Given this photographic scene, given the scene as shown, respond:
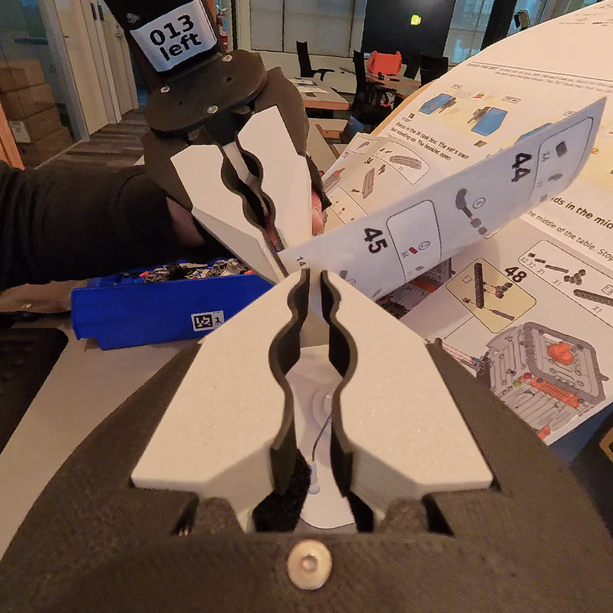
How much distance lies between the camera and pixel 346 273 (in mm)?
154

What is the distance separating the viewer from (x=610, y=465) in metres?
0.171

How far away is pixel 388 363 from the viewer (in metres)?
0.088

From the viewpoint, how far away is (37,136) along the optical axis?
3.331 m

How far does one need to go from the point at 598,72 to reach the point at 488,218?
0.196 meters

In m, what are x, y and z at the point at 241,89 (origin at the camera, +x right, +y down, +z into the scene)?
(-0.034, -0.116, 0.201)

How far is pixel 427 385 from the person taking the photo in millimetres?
82

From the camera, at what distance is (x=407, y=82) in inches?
188.28

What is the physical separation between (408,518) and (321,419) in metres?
0.357

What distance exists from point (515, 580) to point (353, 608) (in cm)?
2.2

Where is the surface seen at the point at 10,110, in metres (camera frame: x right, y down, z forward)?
(-2.369, -1.578, 3.063)

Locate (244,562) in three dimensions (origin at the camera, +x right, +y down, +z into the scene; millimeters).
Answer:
(-8, 34, 50)

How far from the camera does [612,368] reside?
159 millimetres

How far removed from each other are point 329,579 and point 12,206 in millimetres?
457

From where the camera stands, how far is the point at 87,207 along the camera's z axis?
0.351 meters

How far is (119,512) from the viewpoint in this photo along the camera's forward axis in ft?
0.195
